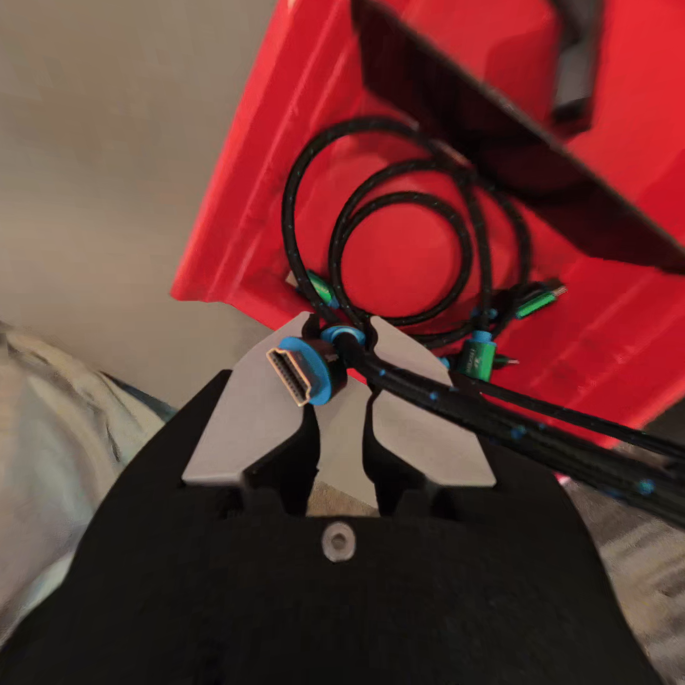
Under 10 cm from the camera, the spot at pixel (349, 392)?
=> no
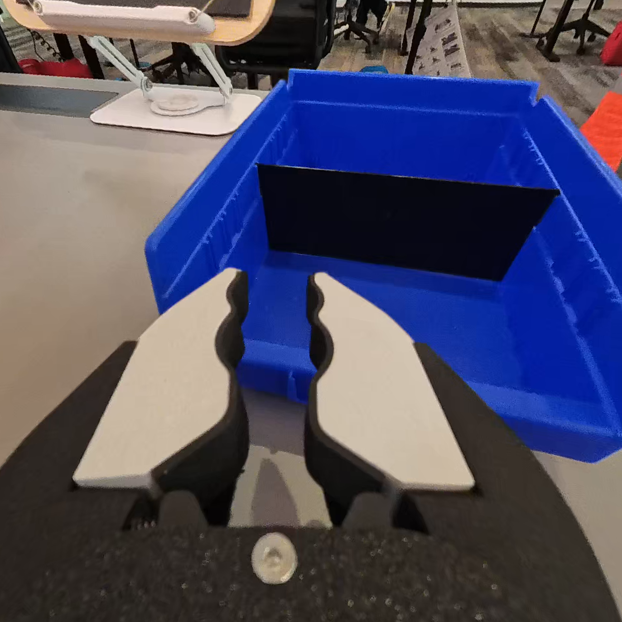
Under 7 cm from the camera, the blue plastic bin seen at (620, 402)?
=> no
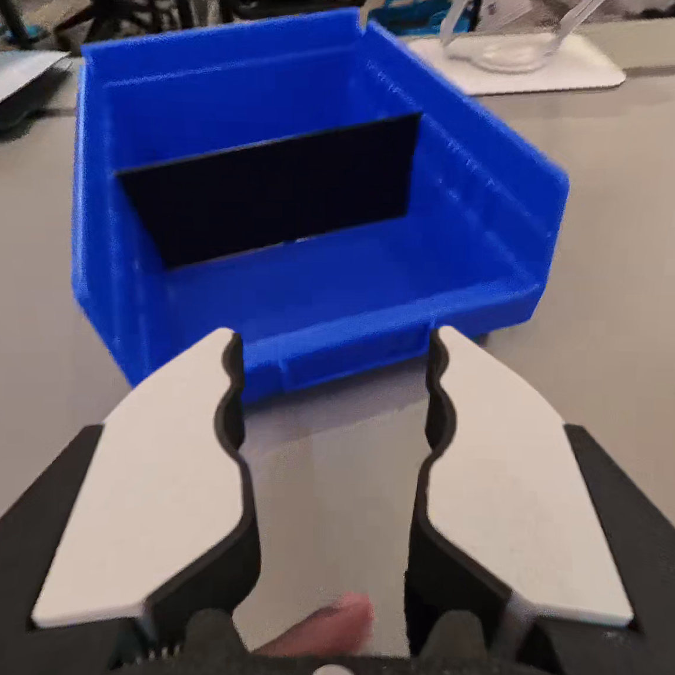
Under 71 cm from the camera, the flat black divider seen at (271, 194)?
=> yes
